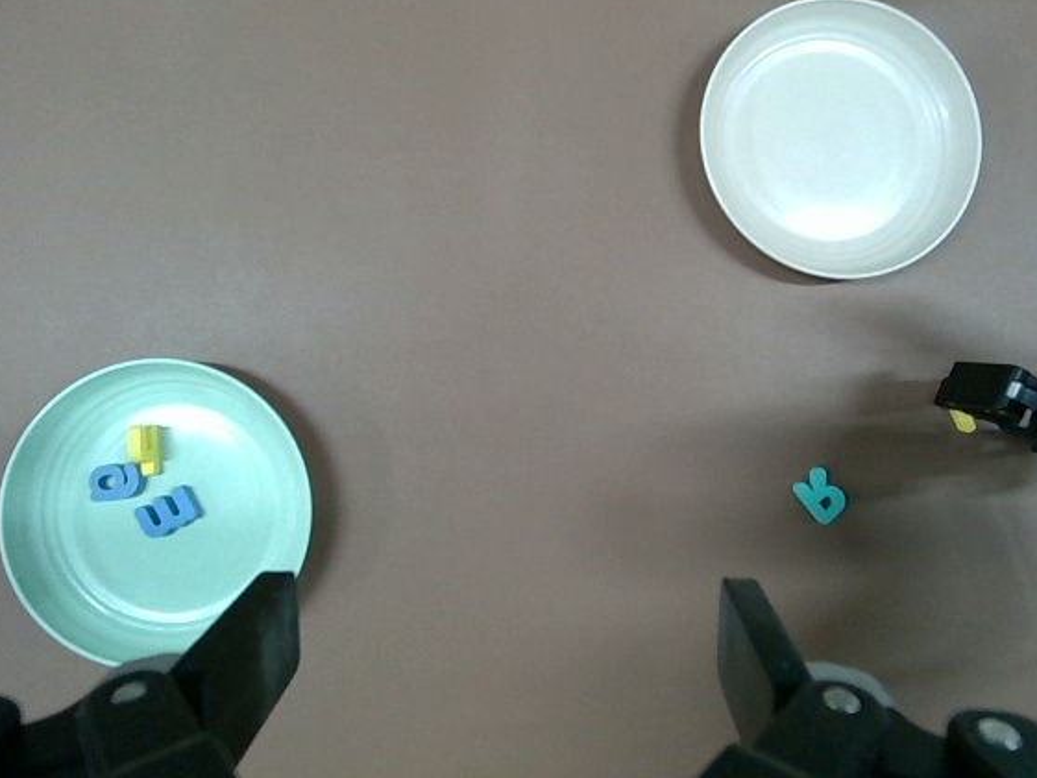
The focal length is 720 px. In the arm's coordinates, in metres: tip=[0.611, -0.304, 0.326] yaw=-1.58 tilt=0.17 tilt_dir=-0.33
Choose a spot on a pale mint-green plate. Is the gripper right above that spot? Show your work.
Pale mint-green plate: pixel (124, 594)
Where the gripper would land: (515, 468)
Offset right in the picture ≈ -0.261 m
Offset up in the picture ≈ -0.078 m
Picture right, in the arm's axes = (cos(yaw), sin(yaw)) = (cos(-1.58), sin(-1.58)) = (-0.009, -1.000)
Picture up, in the arm's axes = (-sin(yaw), cos(yaw)) = (1.000, -0.009)
Move = offset right * picture right + offset up * picture up = -0.261 * (-0.009, -1.000) + (-0.078) * (1.000, -0.009) = (-0.076, 0.262) m
New position = tip + move = (0.611, -0.304) + (-0.076, 0.262) = (0.535, -0.042) m
Distance to move = sqrt((-0.076)^2 + 0.262^2) = 0.273 m
Lined up (within 0.02 m)? 0.273 >= 0.02, so no
